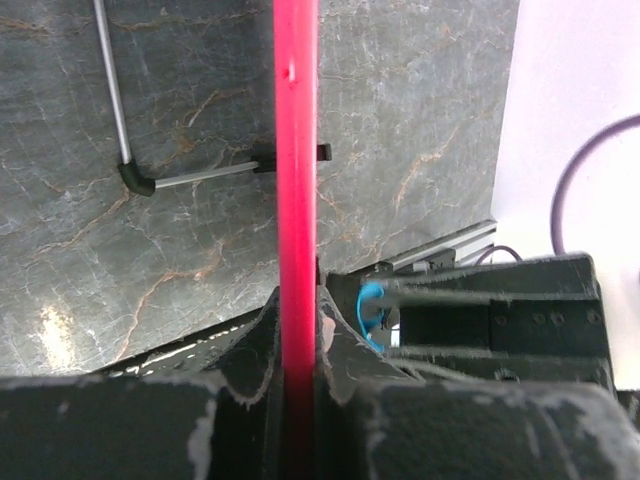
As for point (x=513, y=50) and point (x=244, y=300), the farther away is point (x=513, y=50).
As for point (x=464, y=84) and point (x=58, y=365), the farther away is point (x=464, y=84).
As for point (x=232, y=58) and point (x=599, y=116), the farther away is point (x=599, y=116).
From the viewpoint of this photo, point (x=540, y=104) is 73.3 cm away.
